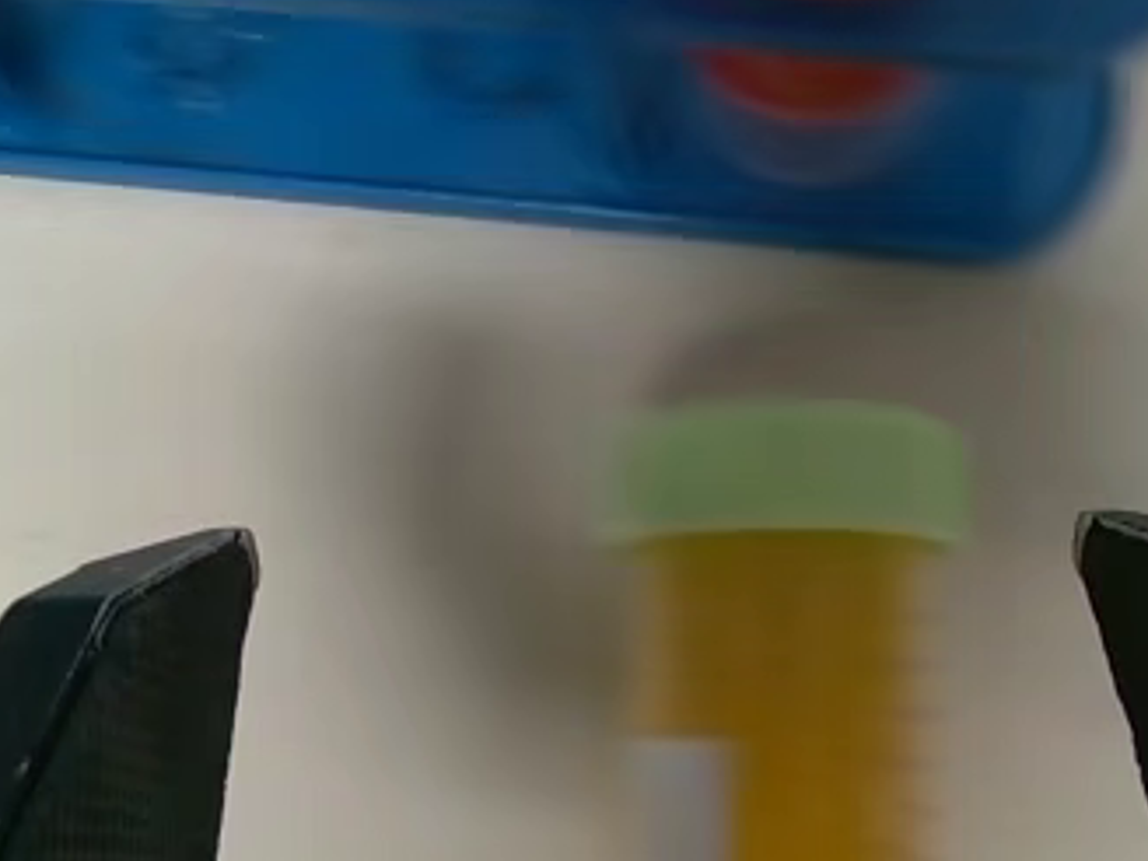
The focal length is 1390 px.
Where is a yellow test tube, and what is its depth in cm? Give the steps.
Location: (785, 530)
Edge pixels: (628, 777), (925, 777)
Apparent size = 925 - 628 = 297 px
True size ≈ 2.8 cm
Distance from the camera = focal length × true size / apparent size = 1390 × 2.8 / 297 = 13.1 cm
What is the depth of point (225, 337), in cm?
16.2
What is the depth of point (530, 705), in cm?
15.2
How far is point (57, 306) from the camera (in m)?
0.163
